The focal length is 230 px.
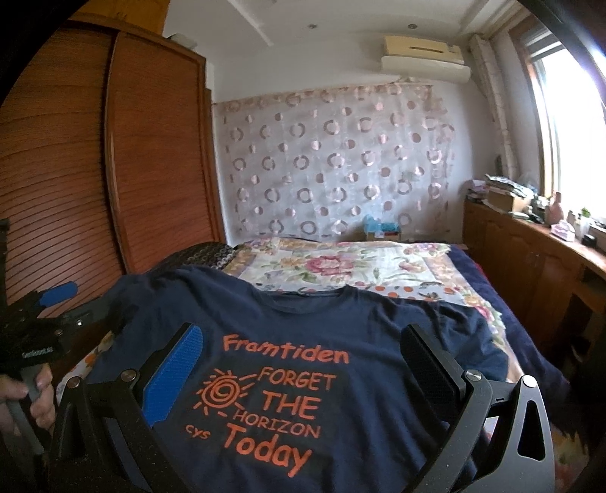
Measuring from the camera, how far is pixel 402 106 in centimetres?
160.5

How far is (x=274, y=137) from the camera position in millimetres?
1944

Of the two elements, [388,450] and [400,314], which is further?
[400,314]

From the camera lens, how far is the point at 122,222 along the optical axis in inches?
28.32

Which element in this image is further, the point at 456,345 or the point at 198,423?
the point at 456,345

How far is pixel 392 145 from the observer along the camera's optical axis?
176.7cm

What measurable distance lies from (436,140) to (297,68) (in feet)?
4.695

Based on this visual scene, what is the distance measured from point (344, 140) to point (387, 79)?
29.76 inches

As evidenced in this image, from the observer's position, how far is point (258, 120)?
1.901 meters

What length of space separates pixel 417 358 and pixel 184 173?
1297 mm

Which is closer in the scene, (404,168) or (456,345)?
(456,345)

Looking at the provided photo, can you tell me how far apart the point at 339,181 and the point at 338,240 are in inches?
21.65

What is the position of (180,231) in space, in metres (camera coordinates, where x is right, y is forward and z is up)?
(-0.625, 1.085, 0.141)

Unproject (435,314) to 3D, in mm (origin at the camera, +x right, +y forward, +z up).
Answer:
(227, 346, -95)

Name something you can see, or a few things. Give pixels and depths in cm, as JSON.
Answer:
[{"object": "navy T-shirt", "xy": [341, 341], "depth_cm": 32.6}]

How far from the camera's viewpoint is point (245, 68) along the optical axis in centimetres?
170.8

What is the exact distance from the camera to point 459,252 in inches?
47.12

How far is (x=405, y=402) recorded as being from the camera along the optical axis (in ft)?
0.686
